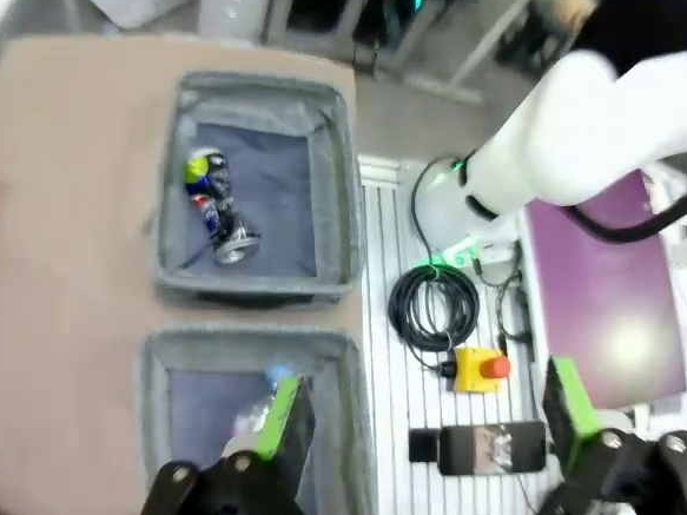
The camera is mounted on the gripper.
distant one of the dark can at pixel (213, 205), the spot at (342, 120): the spot at (342, 120)
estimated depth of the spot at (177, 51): 569 mm
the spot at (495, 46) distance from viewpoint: 2030 mm
